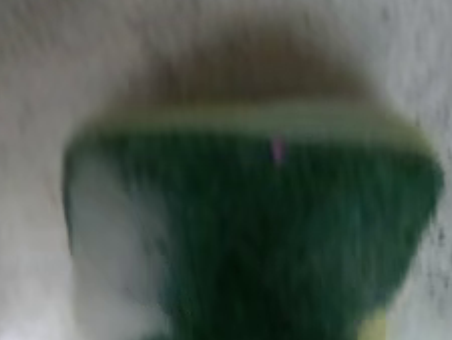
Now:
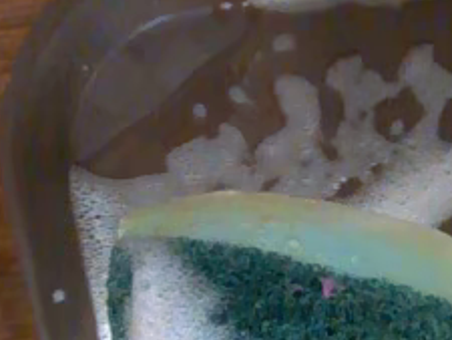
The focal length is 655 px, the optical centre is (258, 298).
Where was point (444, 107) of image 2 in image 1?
out of view
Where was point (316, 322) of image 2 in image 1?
moved
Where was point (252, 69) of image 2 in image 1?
out of view
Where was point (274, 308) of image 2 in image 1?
moved
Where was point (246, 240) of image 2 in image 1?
moved
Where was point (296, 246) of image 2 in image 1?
moved
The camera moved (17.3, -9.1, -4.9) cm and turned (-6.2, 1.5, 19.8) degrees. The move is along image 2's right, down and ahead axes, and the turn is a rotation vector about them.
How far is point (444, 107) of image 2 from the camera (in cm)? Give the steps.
Match in image 1: out of view, so can't triangulate
Depth: about 16.3 cm
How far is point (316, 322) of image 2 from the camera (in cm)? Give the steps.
Match in image 1: it moved, so can't triangulate
Depth: about 8.0 cm
